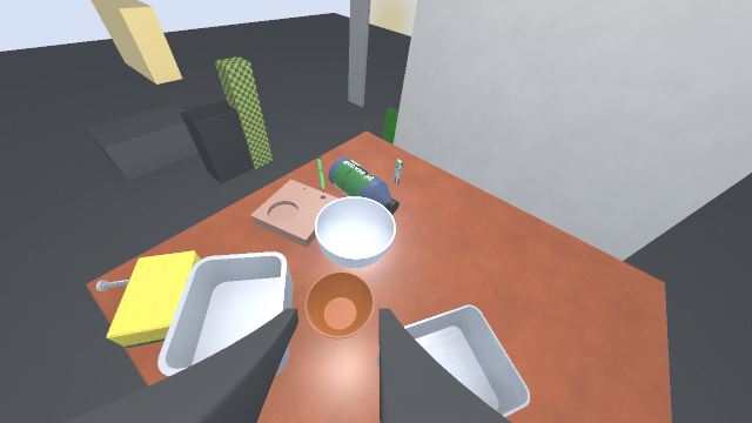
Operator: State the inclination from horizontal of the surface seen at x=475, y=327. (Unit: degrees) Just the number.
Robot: 90
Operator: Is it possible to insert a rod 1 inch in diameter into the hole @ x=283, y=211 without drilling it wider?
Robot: Yes
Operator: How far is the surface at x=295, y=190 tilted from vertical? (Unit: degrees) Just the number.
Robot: 90
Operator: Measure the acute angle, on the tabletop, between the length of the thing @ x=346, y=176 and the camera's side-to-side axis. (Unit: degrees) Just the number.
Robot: 42
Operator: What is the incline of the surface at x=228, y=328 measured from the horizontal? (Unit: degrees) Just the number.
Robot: 0
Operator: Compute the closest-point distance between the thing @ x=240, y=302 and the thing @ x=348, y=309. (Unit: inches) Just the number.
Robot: 1
